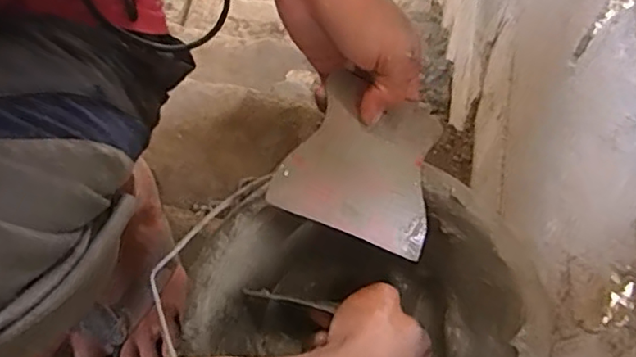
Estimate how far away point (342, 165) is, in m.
0.429
